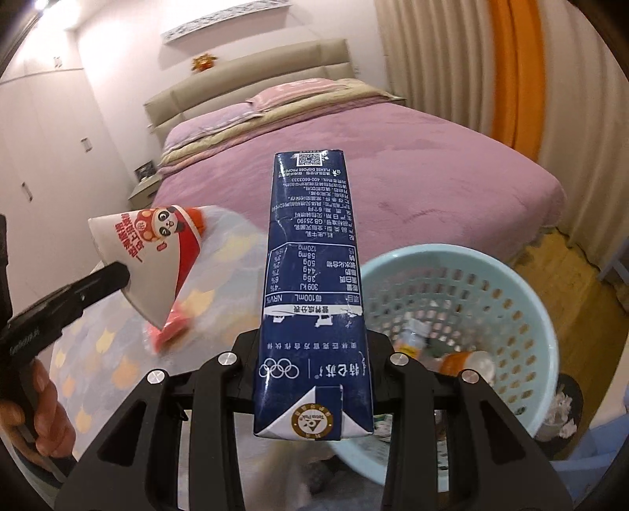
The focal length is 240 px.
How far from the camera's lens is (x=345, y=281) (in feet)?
0.272

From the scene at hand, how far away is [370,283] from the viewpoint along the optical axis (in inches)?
10.92

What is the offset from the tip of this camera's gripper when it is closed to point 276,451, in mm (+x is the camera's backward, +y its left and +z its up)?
(-25, 34, -129)

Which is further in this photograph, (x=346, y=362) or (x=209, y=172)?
(x=209, y=172)

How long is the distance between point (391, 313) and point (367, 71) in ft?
8.515

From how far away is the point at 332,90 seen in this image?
1.472m

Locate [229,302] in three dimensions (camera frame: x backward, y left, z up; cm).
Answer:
(-26.7, 10.0, -5.4)

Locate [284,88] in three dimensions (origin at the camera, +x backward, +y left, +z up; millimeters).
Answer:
(-1445, 226, 1215)

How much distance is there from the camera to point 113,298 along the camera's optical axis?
31.7 cm

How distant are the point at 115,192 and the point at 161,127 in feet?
2.318

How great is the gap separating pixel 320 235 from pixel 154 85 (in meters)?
2.508

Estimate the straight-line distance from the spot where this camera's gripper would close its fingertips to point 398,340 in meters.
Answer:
0.263

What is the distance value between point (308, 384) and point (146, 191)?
7.593 feet

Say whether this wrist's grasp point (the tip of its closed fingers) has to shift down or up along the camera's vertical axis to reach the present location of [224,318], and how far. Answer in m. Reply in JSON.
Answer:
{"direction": "down", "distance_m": 0.034}

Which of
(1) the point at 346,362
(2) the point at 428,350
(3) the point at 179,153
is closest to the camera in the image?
(1) the point at 346,362

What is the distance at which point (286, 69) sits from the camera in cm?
164.6

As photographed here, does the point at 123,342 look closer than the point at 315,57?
Yes

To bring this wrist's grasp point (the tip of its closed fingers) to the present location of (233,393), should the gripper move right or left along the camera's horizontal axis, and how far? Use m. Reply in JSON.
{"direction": "left", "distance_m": 0.027}

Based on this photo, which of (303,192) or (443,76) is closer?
(303,192)

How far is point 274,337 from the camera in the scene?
7.5 centimetres

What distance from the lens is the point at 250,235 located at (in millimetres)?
337

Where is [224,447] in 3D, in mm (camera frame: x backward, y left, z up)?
(-44, 23, -48)

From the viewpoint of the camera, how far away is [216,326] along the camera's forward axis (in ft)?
0.818

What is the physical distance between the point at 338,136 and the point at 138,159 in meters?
2.028

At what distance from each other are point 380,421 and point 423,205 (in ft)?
1.744

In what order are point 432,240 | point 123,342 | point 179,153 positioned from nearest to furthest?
point 123,342, point 432,240, point 179,153

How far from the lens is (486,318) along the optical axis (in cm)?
27.1
